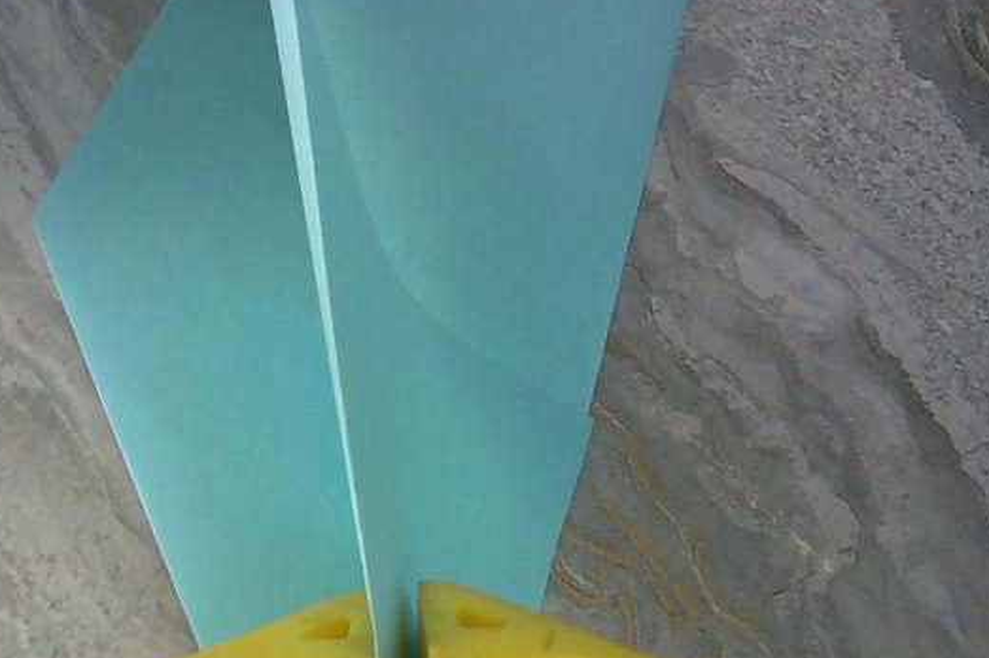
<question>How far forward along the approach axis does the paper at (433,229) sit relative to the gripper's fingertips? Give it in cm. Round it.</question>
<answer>Estimated 6 centimeters.</answer>
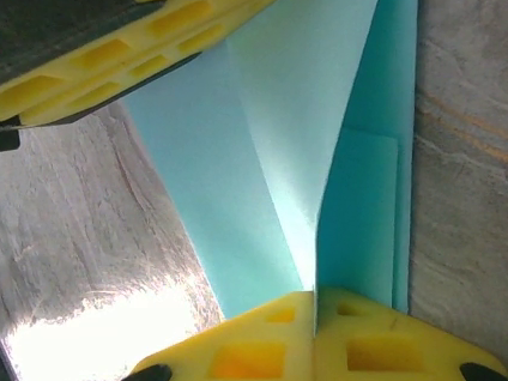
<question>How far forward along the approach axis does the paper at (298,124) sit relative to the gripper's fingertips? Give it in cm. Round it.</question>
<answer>Estimated 2 centimeters.</answer>
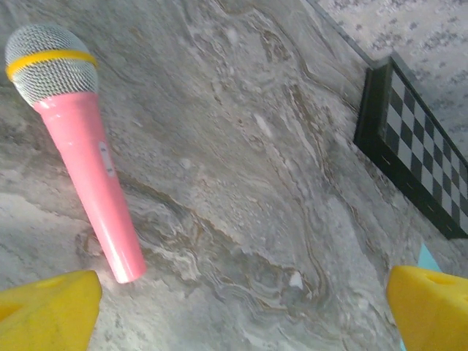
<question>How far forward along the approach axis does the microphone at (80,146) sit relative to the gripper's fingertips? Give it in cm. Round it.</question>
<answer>Estimated 11 centimeters.</answer>
